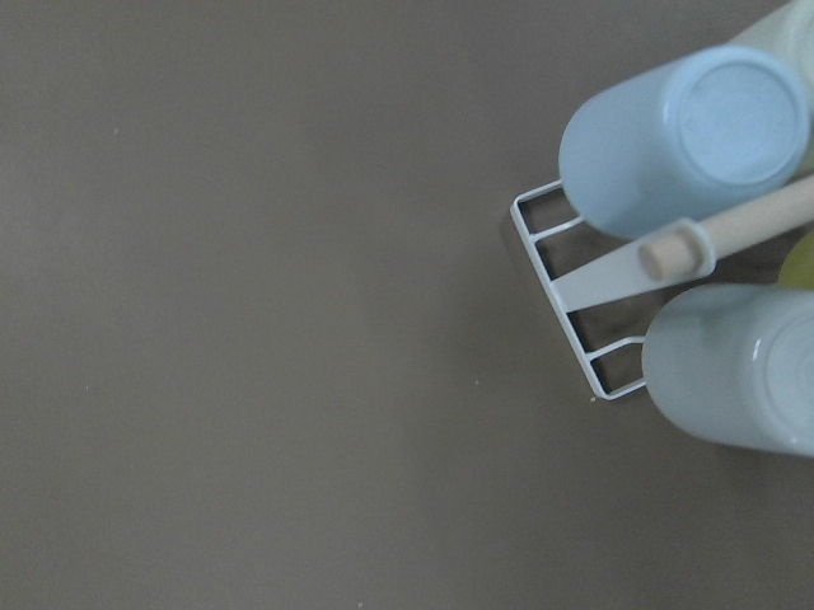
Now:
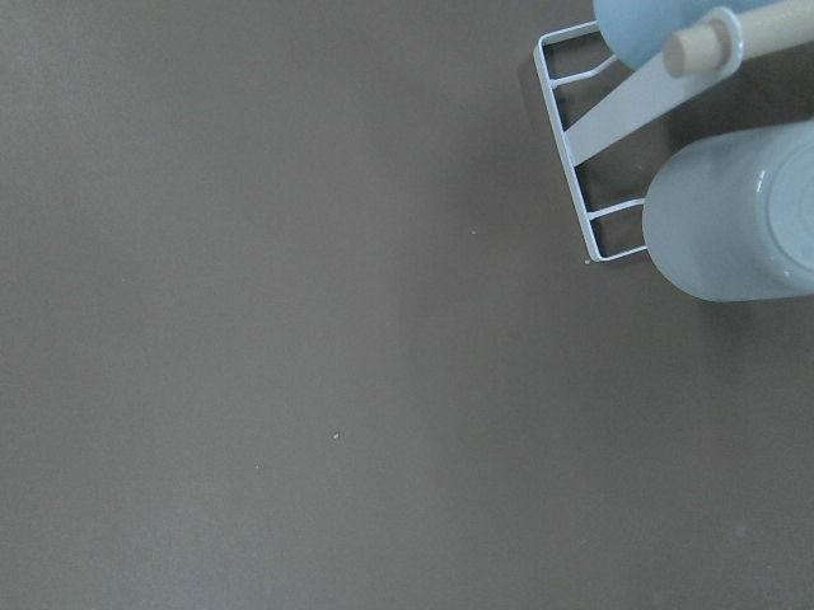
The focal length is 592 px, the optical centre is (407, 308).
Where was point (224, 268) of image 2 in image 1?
[236, 450]
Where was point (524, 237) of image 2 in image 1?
[528, 383]
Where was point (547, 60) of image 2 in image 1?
[524, 216]
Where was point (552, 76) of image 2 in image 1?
[532, 231]
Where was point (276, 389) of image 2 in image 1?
[299, 569]
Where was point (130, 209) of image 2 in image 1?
[139, 402]
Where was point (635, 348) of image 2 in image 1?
[654, 481]
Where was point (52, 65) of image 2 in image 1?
[57, 273]
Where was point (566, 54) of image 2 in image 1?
[541, 206]
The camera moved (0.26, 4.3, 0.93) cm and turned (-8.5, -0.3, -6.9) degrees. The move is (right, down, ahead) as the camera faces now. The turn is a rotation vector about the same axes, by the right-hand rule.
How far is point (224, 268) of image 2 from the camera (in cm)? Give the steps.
Match in image 1: (236, 450)
Lens distortion: small
Without the rotation = (236, 450) rotated by (8.5, 0.3, 6.9) degrees = (233, 339)
Parallax in y = 339 - 268 = 71 px
Pixels from centre = 339 - 308 = 31 px
Depth = (focal length * move down - pixels from centre * move ahead) / parallax = (592 * 4.3 - 31 * 0.93) / 71 = (2545.6 - 28.83) / 71 = 2516.77 / 71 = 35.4 cm
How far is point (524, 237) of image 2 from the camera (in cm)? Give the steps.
Match in image 1: (528, 383)
Lens distortion: small
Without the rotation = (528, 383) rotated by (8.5, 0.3, 6.9) degrees = (526, 309)
Parallax in y = 309 - 237 = 72 px
Pixels from centre = 309 - 308 = 1 px
Depth = (focal length * move down - pixels from centre * move ahead) / parallax = (592 * 4.3 - 1 * 0.93) / 72 = (2545.6 - 0.93) / 72 = 2544.67 / 72 = 35.3 cm
